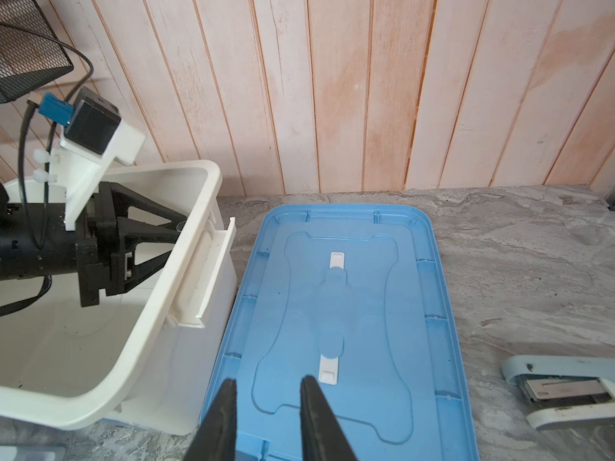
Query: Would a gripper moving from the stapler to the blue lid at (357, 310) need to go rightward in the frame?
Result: no
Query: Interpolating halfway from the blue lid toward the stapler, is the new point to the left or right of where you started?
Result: right
